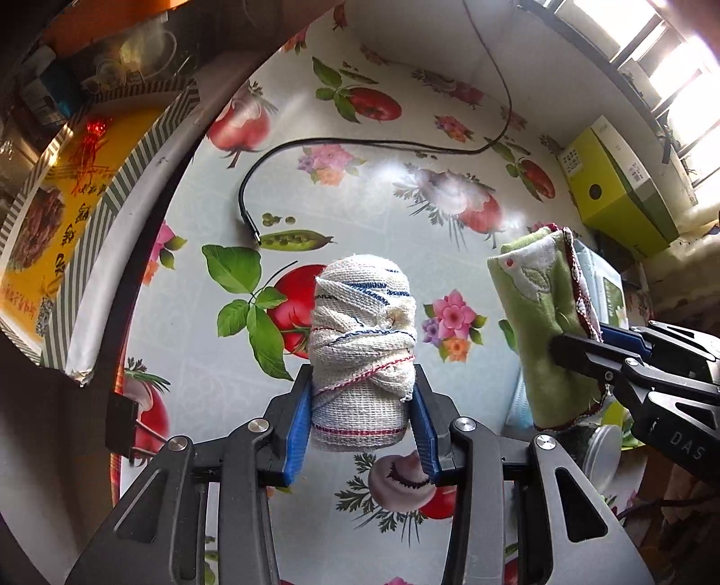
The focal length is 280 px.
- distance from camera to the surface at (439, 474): 65 mm.
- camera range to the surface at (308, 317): 187 mm.
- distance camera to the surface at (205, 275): 178 mm.
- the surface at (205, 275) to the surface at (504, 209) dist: 293 mm.
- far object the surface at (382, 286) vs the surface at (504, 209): The surface at (504, 209).
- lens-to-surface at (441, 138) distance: 271 mm.
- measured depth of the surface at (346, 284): 106 mm.
